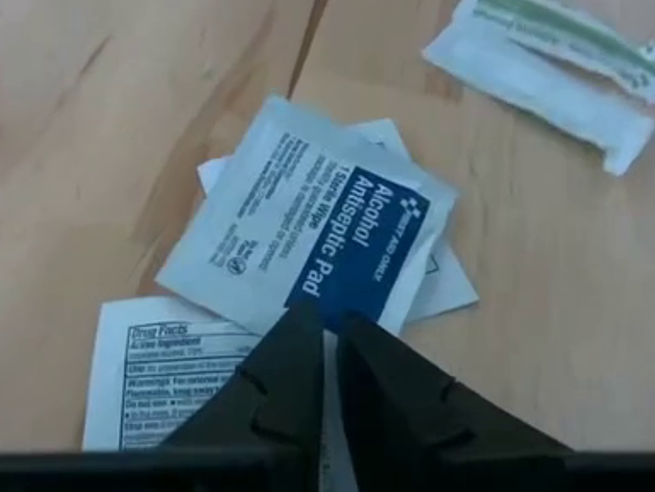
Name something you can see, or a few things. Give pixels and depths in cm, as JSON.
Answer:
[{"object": "antiseptic packet", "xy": [317, 225], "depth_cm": 12.0}]

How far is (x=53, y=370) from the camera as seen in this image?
0.105 metres

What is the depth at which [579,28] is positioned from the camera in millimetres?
166

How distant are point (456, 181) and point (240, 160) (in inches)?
2.05

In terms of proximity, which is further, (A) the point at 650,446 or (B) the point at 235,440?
(A) the point at 650,446

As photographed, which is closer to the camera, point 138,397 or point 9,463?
point 9,463

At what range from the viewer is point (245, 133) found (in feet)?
0.446

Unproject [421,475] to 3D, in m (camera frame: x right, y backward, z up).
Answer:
(0.010, -0.064, -0.026)

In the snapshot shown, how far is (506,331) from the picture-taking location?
0.389 ft

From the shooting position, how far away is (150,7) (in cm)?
15.6

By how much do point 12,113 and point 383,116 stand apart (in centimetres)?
9.6

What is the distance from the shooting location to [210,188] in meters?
0.127

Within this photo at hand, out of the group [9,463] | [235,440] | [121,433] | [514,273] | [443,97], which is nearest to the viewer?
[9,463]

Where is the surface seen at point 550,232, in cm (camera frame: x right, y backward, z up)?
(5.1, -13.1, 0.3)

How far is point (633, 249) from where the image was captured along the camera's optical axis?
0.431 feet

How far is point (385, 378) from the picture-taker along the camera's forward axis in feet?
0.253

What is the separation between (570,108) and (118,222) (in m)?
0.119

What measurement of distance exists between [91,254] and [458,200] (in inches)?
3.36
